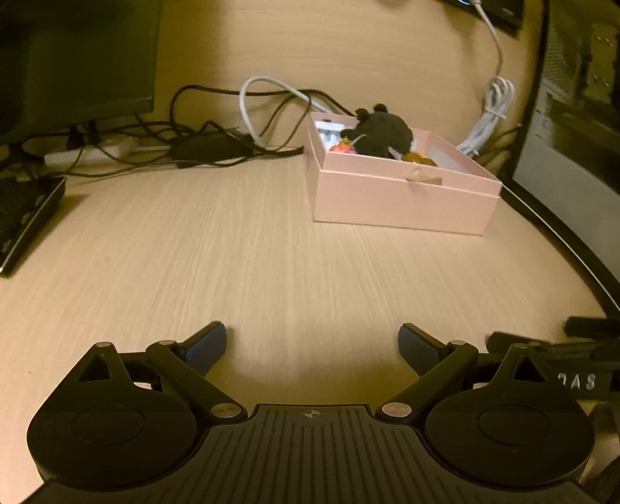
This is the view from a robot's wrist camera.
Prompt: How much more distant than point [200, 400] is point [476, 185]?
Response: 181mm

Prompt: What's the camera's distance to point [380, 212]?
Response: 261mm

Prompt: How far off is point [292, 379] from whoever took this picture?
Response: 142mm

Prompt: Estimate depth: point [172, 194].
Response: 285mm

Prompt: Compute the norm of the vector from point [172, 194] to point [292, 379].
Response: 240mm

Prompt: Does point [494, 230] appear closer to the camera than point [319, 363] in this picture? Return a boolean.
Response: false

